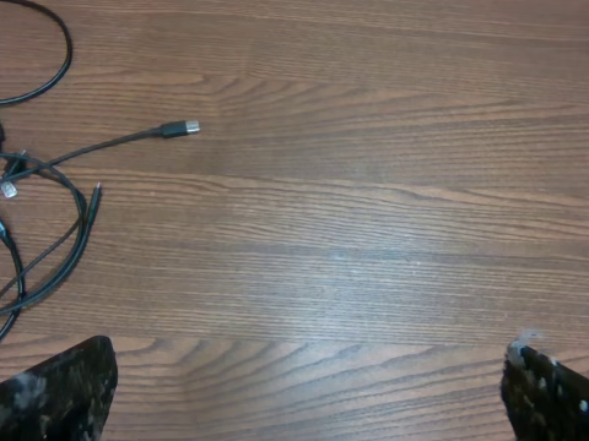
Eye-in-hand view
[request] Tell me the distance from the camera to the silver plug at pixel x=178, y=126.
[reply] About 17 inches.
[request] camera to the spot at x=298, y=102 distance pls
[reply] About 18 inches.
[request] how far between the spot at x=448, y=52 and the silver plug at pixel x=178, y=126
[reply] About 13 inches.
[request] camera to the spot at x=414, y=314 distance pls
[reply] About 15 inches.
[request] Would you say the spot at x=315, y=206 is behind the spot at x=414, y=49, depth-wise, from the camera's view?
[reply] No.
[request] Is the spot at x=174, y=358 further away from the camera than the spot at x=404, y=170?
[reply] No.
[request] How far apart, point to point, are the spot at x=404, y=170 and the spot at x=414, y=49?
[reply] About 7 inches.
